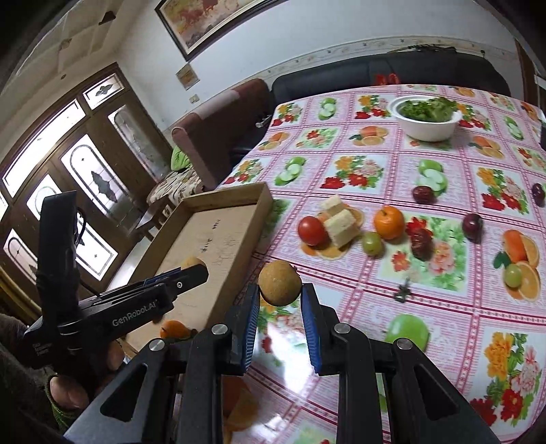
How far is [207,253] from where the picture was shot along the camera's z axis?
0.306 m

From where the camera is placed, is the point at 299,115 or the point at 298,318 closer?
the point at 298,318

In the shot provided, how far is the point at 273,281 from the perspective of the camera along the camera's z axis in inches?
4.50

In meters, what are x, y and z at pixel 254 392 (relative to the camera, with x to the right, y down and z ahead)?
(-0.022, 0.144, 0.153)

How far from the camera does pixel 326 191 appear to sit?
306 mm

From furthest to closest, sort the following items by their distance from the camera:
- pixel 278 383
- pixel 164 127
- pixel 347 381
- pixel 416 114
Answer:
pixel 164 127
pixel 416 114
pixel 278 383
pixel 347 381

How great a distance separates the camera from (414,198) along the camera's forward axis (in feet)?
0.718

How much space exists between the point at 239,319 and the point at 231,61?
2.283 meters

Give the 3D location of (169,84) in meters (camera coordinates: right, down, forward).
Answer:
(-1.424, -1.971, 1.948)

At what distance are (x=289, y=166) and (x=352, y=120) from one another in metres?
0.200

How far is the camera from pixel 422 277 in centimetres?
16.5

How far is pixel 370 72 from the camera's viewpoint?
3.172 feet

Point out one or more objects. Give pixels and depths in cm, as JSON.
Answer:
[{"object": "sofa", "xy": [375, 73], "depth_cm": 94.1}, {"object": "box", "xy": [218, 239], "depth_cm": 32.0}, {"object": "tomato", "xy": [311, 231], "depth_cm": 23.3}, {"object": "bowl", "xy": [428, 125], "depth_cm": 23.6}]

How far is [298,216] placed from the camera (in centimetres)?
29.5

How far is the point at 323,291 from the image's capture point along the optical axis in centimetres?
20.4

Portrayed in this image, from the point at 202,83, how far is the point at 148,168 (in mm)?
1573

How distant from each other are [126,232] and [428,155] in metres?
3.338

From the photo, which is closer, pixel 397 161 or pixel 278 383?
pixel 278 383
